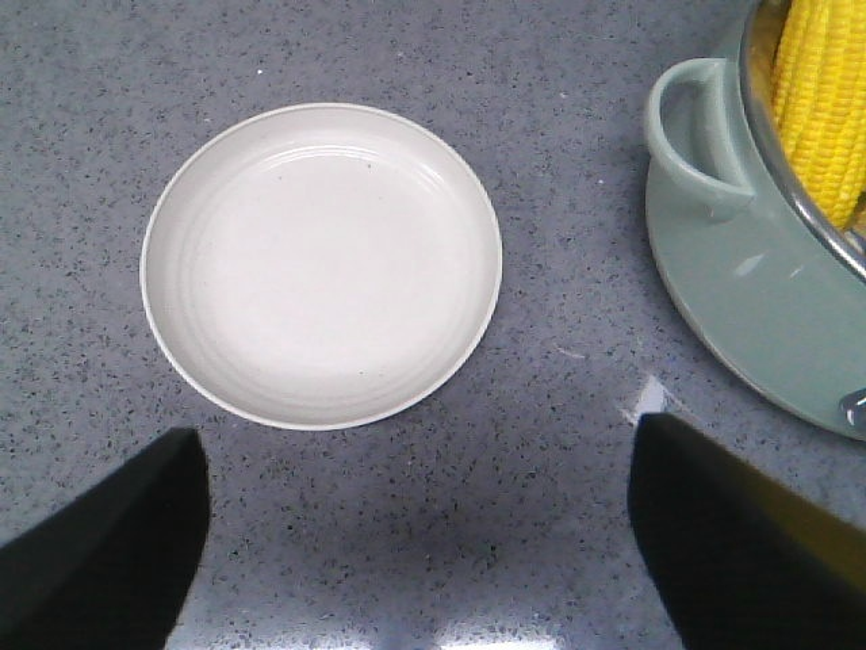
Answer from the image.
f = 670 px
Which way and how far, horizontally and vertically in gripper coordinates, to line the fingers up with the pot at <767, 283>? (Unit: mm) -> right by 153; down by 30
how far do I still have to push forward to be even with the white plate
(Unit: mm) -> 268
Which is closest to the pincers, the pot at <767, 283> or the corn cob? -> pot
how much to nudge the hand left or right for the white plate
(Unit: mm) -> left by 51
